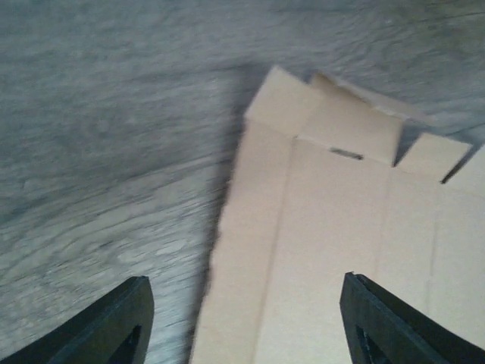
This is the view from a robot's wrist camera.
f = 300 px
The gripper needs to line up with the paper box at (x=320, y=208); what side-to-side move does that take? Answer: Roughly 2.3 inches to the right.
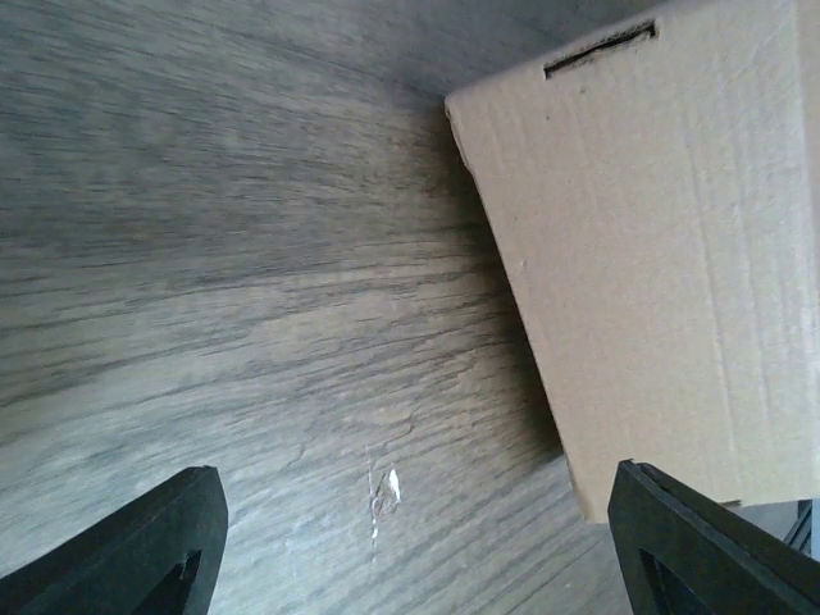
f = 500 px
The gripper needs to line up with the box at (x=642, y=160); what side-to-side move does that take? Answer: Roughly 2.5 inches to the right.
